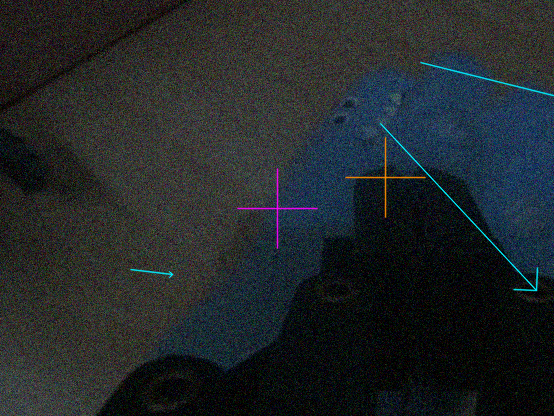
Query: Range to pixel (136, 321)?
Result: 226 mm
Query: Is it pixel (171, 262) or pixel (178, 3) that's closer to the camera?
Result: pixel (171, 262)
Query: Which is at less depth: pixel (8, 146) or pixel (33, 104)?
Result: pixel (8, 146)
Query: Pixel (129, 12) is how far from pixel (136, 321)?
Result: 186 mm
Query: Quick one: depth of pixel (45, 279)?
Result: 241 mm
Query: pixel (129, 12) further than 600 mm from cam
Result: no
